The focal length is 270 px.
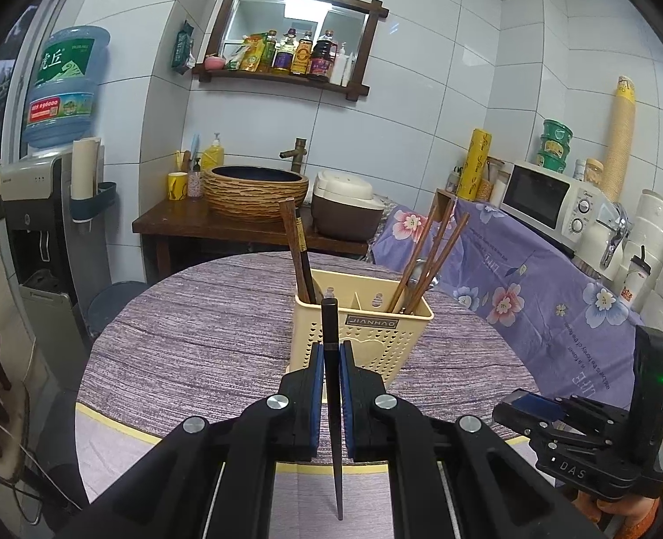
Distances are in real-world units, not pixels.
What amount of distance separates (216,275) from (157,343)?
21.5 centimetres

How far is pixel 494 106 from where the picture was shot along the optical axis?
1.069 meters

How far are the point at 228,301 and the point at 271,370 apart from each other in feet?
0.549

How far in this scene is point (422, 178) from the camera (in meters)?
1.280

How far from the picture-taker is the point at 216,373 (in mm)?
314

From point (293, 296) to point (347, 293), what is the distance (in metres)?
0.219

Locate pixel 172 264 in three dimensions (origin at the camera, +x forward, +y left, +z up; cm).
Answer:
(82.1, 54.5, 2.3)

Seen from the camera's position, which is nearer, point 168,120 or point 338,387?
point 338,387

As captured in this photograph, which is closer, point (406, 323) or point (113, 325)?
point (406, 323)

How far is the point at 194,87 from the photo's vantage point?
878 millimetres

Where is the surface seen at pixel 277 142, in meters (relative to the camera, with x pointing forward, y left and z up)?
(1.087, 0.237, 0.557)

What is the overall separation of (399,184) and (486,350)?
99.8cm

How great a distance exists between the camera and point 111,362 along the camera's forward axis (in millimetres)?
262

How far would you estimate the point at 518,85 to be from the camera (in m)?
0.874

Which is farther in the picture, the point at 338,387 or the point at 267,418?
the point at 338,387

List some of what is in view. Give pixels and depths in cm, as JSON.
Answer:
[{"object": "dark chopstick", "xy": [331, 382], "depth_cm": 11.4}, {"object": "round table", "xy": [190, 333], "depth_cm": 36.3}, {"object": "cream holder", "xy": [363, 333], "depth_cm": 26.0}]

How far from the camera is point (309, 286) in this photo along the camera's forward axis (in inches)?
10.43

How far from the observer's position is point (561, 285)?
0.594 m
